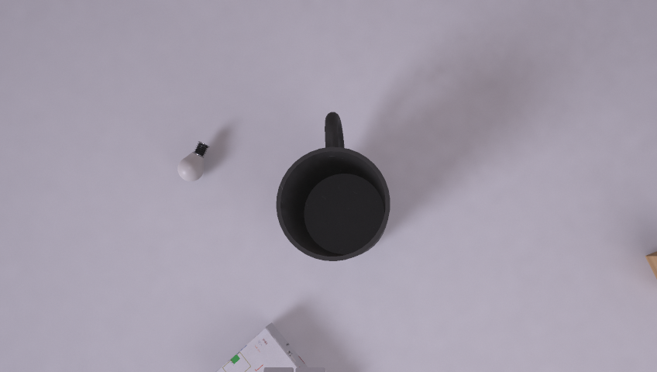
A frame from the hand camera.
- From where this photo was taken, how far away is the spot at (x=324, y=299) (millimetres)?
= 397
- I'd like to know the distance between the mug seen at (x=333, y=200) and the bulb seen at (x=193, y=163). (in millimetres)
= 129
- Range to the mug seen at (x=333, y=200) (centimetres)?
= 40.3
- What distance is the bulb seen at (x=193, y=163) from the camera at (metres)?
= 0.405
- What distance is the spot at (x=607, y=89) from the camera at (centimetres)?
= 39.3
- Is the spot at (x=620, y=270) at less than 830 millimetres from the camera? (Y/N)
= Y
